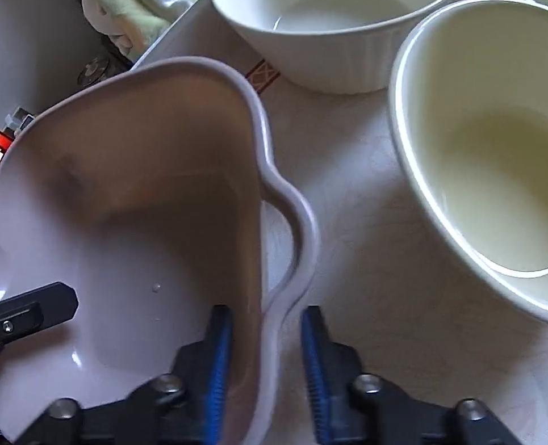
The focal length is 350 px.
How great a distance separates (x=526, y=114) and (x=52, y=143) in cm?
20.4

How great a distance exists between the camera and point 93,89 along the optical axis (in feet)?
0.371

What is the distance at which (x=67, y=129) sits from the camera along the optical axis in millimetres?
129

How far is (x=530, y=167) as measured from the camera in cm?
11.1

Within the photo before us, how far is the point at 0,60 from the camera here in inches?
29.03

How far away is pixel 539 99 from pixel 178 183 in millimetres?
158

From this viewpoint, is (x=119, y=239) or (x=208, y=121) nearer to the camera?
(x=208, y=121)

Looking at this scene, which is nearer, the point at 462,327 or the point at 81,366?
the point at 462,327

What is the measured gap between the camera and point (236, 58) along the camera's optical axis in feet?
0.567

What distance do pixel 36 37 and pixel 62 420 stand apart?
1.157 metres

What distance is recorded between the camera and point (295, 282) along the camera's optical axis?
0.230 feet

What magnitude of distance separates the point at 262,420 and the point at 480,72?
0.410 feet

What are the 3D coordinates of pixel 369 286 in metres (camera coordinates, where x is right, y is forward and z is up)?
(0.035, 0.124, -0.024)

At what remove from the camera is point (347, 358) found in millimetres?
87

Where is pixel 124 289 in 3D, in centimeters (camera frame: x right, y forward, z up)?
(-7.0, 15.1, -3.1)

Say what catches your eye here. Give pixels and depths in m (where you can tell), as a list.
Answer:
- dish (127, 239): 0.158 m
- table (547, 410)

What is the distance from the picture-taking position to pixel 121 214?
163 millimetres

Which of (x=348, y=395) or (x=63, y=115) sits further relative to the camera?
(x=63, y=115)
